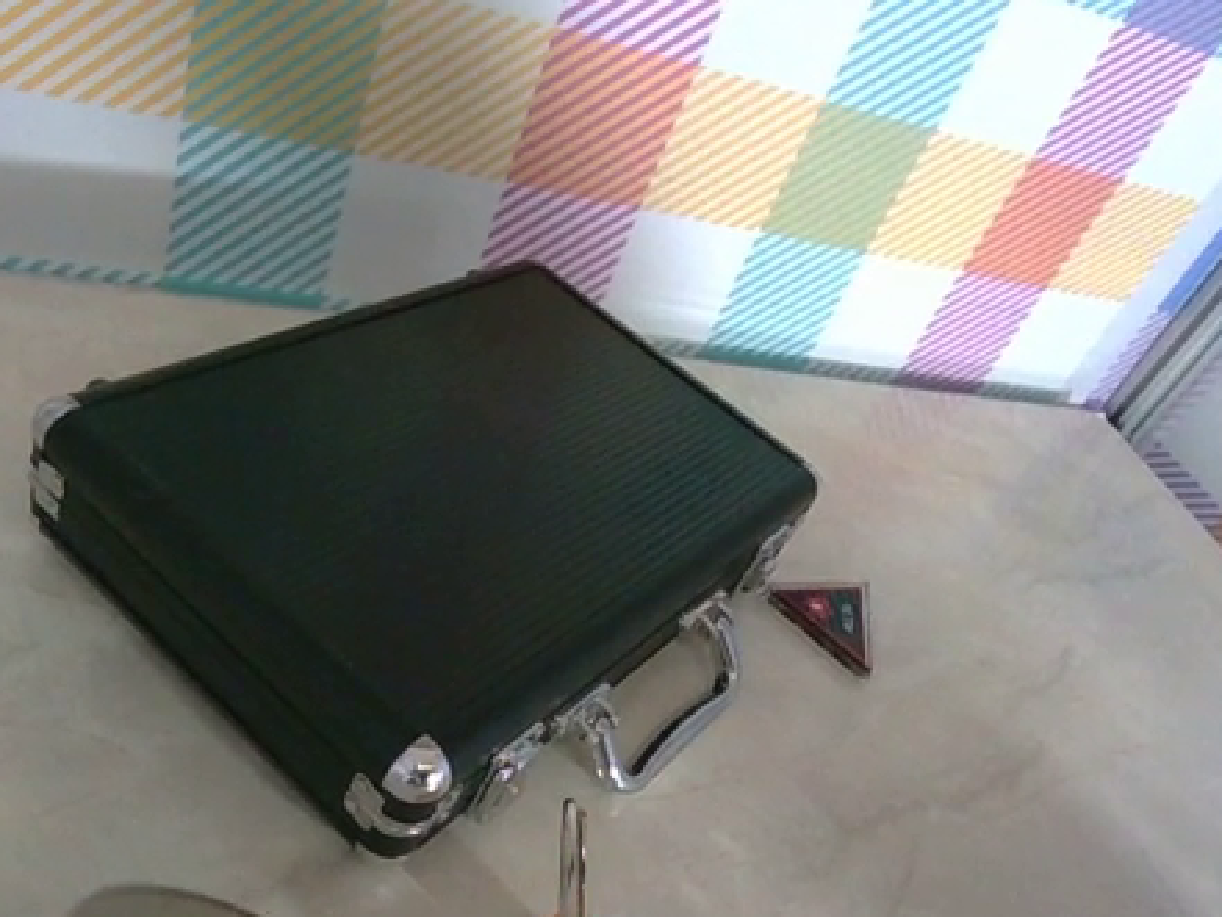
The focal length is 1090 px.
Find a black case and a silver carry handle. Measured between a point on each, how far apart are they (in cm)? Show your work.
Black case: pixel (414, 519), depth ≈ 41.1 cm
Silver carry handle: pixel (597, 721), depth ≈ 42.2 cm
Difference across the image ≈ 10.4 cm
Depth difference = 42.2 - 41.1 = 1.1 cm
Distance = √(difference across the image² + depth difference²) = √(10.4² + 1.1²) = 10.5 cm
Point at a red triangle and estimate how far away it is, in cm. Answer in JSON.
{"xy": [827, 610], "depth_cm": 56.0}
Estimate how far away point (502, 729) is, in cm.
36.2
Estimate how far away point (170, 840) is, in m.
0.360
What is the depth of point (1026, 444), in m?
0.797
